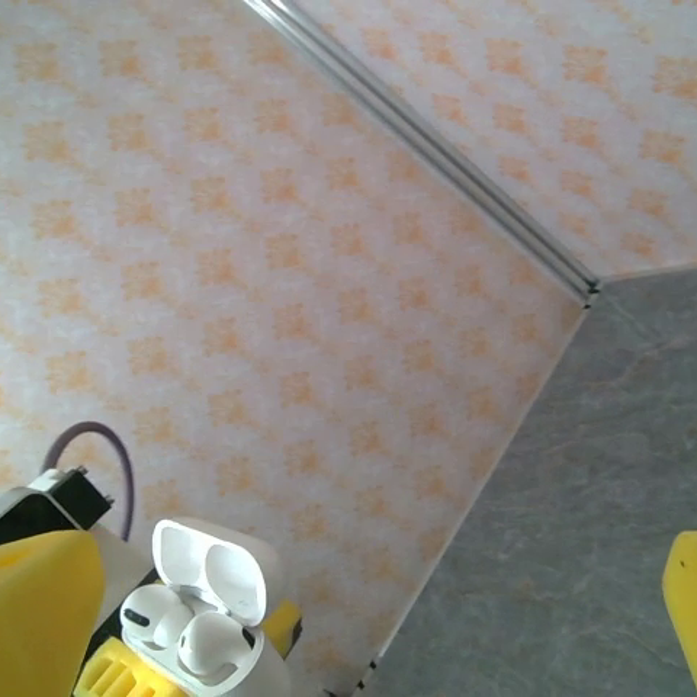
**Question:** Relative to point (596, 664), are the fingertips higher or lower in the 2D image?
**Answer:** higher

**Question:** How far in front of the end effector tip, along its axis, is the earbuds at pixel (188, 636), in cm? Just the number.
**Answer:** 2.9

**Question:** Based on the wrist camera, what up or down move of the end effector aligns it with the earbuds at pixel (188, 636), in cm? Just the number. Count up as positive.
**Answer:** -5.9

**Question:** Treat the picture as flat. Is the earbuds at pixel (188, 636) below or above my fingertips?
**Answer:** below

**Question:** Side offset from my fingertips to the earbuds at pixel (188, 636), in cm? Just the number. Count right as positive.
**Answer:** -5.1

